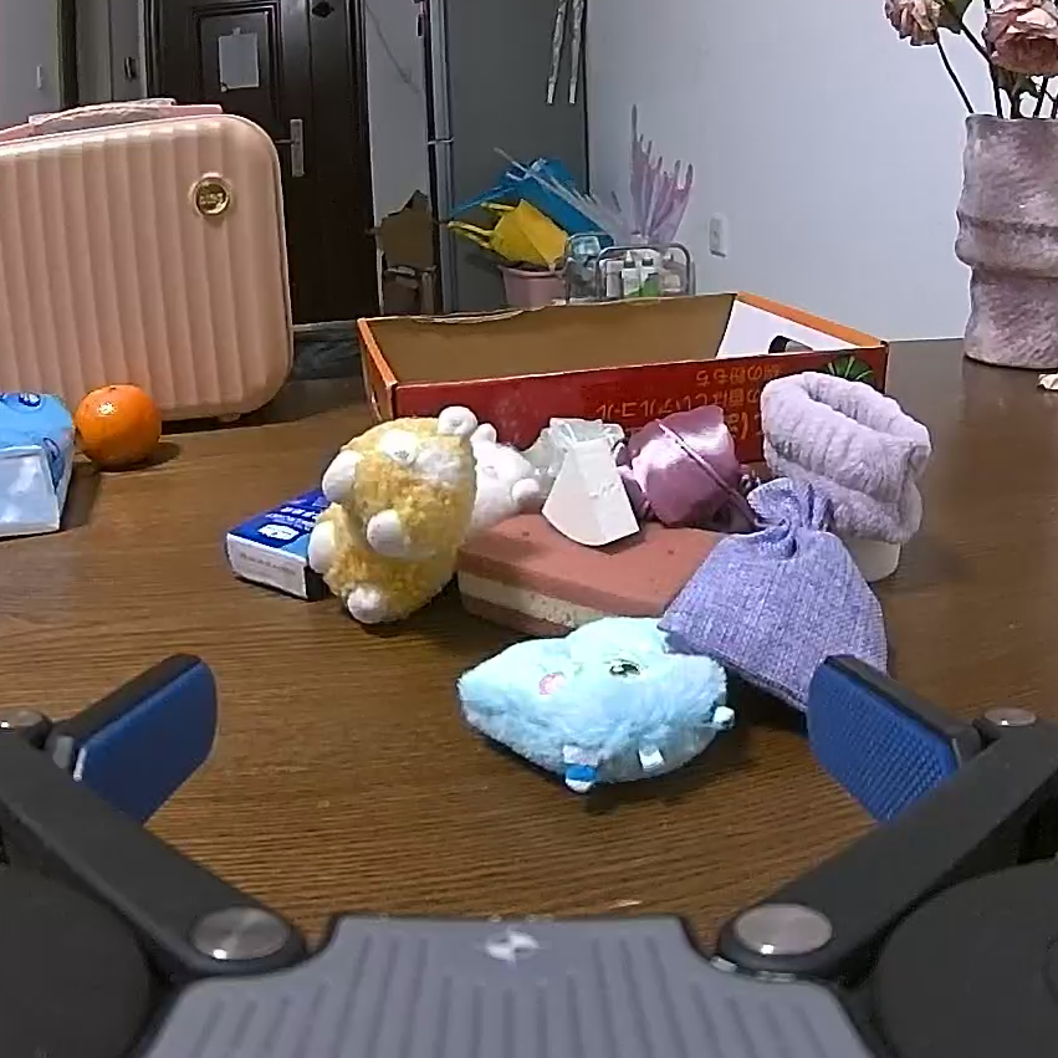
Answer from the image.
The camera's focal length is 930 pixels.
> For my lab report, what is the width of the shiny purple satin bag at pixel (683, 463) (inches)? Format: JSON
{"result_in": 2.0}
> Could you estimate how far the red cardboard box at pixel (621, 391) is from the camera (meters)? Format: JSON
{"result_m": 0.543}
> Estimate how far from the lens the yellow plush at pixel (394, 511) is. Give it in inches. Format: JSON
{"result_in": 13.9}
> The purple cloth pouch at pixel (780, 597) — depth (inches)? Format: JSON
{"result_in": 12.6}
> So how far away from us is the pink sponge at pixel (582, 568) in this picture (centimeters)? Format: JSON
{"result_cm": 38.1}
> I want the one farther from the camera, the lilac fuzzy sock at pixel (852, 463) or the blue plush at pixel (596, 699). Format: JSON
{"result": "lilac fuzzy sock"}
